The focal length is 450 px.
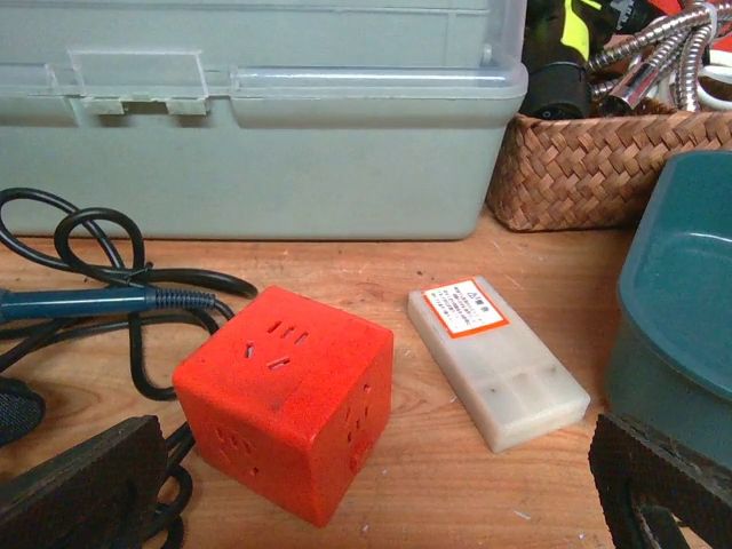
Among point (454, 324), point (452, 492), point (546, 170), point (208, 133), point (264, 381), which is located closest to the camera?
point (264, 381)

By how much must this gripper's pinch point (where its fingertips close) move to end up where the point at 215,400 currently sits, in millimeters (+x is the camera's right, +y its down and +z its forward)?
(-53, 6, 51)

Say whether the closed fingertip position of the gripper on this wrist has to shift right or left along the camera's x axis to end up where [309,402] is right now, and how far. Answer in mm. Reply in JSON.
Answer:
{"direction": "left", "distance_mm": 21}

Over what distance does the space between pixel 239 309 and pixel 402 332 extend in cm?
9.8

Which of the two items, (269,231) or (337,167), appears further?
(269,231)

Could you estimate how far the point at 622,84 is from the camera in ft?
1.027

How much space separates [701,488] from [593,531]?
12.9 centimetres

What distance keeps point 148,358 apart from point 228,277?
2.49 inches

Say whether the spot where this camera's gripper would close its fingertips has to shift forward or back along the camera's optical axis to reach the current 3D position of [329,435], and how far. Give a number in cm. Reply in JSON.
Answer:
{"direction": "forward", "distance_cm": 4.9}

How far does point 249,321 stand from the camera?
0.566 feet

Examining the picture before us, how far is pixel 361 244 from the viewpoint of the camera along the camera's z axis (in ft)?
1.066

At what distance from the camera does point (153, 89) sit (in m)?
0.243

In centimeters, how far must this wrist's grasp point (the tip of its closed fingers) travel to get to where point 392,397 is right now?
12.4

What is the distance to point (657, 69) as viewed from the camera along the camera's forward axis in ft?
1.045

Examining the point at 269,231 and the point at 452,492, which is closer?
the point at 452,492

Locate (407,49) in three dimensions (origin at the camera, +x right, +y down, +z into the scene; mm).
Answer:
(18, -125, 241)

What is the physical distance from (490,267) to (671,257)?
12.8 centimetres

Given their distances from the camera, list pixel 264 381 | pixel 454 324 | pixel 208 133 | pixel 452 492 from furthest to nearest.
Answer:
1. pixel 208 133
2. pixel 454 324
3. pixel 452 492
4. pixel 264 381

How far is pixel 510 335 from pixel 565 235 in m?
0.148

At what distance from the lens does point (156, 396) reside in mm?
211

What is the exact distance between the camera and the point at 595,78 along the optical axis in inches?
13.71

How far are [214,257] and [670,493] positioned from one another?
0.959 ft

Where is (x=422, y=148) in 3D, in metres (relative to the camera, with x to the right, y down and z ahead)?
(0.029, -0.079, 0.268)

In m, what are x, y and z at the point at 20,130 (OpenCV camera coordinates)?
(-0.211, -0.089, 0.262)

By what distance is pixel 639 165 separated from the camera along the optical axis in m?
0.305

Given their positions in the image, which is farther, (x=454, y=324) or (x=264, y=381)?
(x=454, y=324)

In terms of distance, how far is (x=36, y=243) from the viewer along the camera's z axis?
1.050 feet
